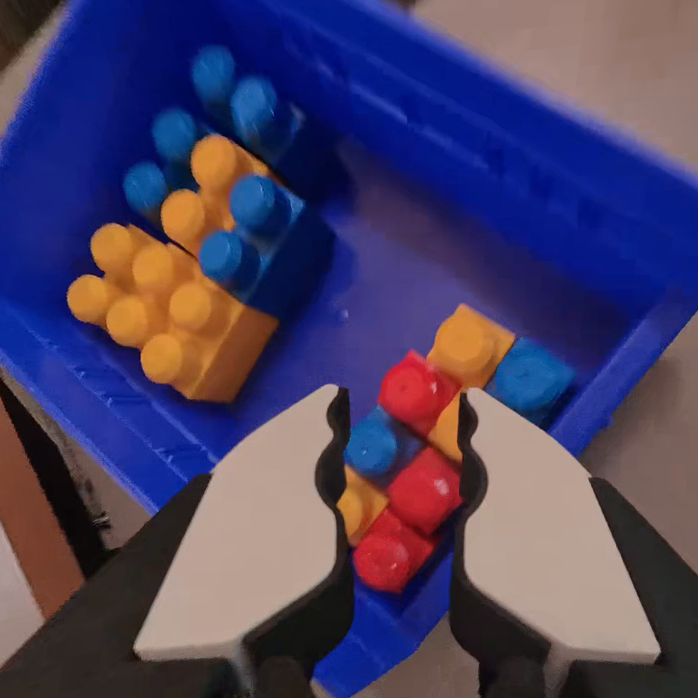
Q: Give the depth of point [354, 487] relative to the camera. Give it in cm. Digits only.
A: 21.4
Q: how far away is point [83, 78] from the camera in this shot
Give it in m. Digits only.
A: 0.266
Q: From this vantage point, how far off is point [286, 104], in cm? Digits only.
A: 26.9
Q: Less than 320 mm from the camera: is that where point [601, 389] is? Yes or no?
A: yes
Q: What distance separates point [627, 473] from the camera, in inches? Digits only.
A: 8.3
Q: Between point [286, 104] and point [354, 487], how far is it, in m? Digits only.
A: 0.199
